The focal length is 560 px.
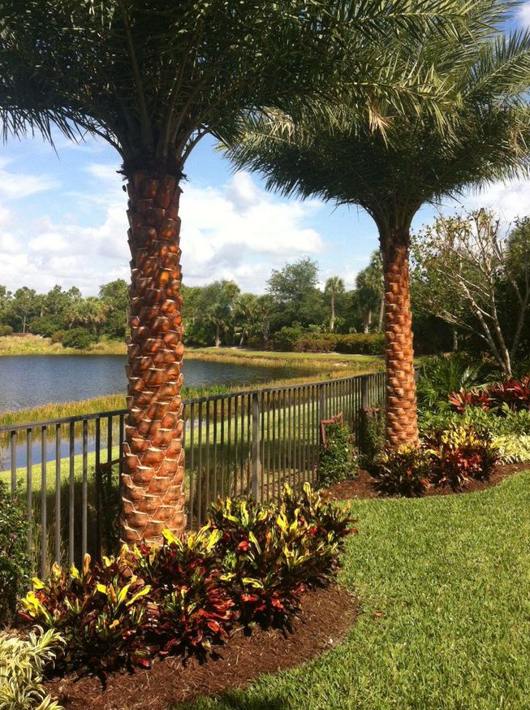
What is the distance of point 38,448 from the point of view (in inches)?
570

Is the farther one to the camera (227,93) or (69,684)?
(227,93)

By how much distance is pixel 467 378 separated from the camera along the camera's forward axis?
14.0m

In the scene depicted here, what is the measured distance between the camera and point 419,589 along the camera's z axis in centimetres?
463

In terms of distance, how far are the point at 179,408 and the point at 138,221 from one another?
1572 mm

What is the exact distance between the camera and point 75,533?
20.0 ft

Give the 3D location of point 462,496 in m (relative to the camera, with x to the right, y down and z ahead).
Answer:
(2.64, 1.89, 7.56)

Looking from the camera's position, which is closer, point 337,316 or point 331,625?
point 331,625

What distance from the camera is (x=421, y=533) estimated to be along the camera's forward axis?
6.10 m

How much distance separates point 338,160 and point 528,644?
6.95 m

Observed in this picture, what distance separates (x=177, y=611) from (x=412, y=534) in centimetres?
338

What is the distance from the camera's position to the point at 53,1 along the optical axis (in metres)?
4.19

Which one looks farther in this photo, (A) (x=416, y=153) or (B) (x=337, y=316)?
(B) (x=337, y=316)

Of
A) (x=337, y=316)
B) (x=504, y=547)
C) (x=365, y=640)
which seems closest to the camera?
(x=365, y=640)

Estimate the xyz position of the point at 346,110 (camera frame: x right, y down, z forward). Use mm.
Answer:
(858, -2562, 5822)

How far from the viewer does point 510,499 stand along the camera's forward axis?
729cm

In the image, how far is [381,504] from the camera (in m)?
7.44

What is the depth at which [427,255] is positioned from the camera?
56.2 ft

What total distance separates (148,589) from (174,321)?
209 centimetres

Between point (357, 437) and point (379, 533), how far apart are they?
3.67 meters

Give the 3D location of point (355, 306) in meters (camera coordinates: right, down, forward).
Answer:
(10.08, -5.41, 62.79)

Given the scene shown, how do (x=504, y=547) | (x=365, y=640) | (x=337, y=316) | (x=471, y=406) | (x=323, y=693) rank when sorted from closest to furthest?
(x=323, y=693) < (x=365, y=640) < (x=504, y=547) < (x=471, y=406) < (x=337, y=316)

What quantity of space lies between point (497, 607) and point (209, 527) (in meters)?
2.26
